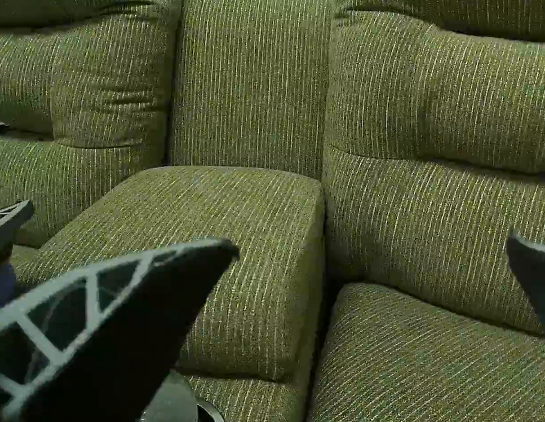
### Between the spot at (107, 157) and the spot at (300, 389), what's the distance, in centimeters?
The direct distance between the spot at (107, 157) and the spot at (300, 389) works out to 50.7 cm.

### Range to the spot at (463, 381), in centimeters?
The distance from the camera to the spot at (463, 381) is 48.9 cm.

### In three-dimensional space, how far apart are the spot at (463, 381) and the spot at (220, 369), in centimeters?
The Euclidean distance from the spot at (463, 381) to the spot at (220, 369) measures 27.0 cm.

